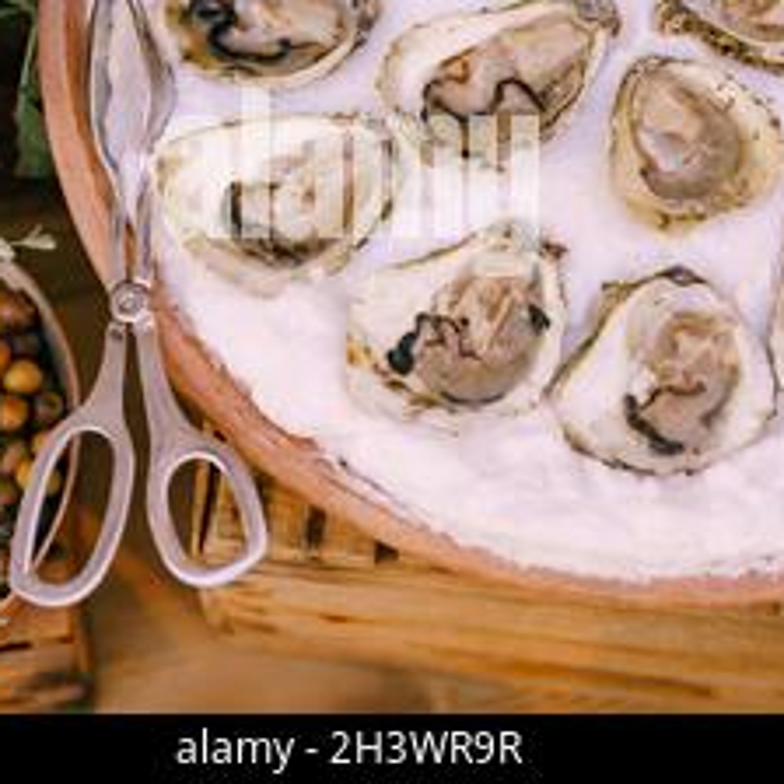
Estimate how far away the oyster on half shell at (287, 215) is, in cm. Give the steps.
Edges: (153, 204), (392, 204)
Actual size: about 10.9 cm
Size in the image = 392 - 153 = 239 px
Focal length: about 1820 px
Distance = focal length * actual size / size in the image = 1820 * 10.9 / 239 = 83.0 cm
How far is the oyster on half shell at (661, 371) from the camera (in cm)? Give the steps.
Edges: (548, 394), (776, 393)
Actual size: about 10.1 cm
Size in the image = sqrt((776 - 548)^2 + (394 - 393)^2) = 228 px
Distance = focal length * actual size / size in the image = 1820 * 10.1 / 228 = 80.6 cm
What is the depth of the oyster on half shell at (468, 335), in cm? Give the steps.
Edges: (346, 323), (565, 323)
Actual size: about 9.8 cm
Size in the image = 565 - 346 = 219 px
Distance = focal length * actual size / size in the image = 1820 * 9.8 / 219 = 81.4 cm
